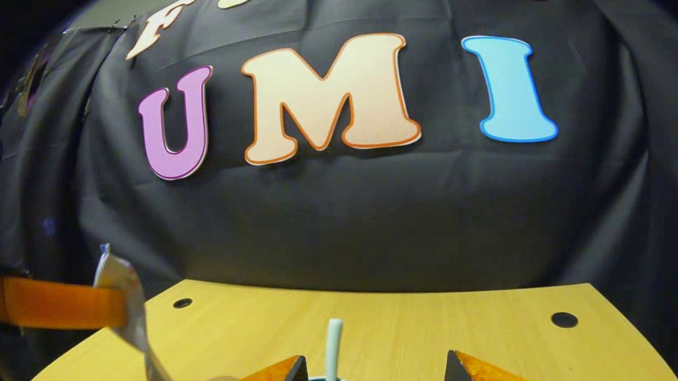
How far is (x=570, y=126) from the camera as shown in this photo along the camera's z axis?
0.418m

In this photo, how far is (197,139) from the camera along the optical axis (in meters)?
0.601

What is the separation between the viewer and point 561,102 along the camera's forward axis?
0.421 m

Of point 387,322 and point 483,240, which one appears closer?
point 387,322

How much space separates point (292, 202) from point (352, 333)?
324 millimetres

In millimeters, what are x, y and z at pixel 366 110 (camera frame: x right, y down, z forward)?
(49, -182, 523)

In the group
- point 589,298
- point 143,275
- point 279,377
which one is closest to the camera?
point 279,377

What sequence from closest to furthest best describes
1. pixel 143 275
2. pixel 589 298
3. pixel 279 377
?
pixel 279 377, pixel 589 298, pixel 143 275

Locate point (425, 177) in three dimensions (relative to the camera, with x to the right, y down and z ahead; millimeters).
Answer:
(164, -33, 509)

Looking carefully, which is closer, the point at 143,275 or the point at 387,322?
the point at 387,322

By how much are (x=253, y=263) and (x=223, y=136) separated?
13.82 inches

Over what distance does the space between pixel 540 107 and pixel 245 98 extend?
625 mm

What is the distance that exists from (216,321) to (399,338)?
381mm

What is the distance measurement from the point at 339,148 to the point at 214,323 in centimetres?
48.2

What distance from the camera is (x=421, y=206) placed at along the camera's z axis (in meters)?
0.517

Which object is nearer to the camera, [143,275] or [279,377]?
[279,377]

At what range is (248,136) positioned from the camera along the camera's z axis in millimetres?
579

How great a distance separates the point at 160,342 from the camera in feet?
1.263

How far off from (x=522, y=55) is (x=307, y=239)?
67.9cm

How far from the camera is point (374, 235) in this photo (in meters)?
0.548

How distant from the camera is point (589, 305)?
31.9 centimetres

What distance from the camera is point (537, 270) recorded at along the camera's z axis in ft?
1.520

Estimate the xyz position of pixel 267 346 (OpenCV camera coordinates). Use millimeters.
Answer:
(-131, 287, 383)
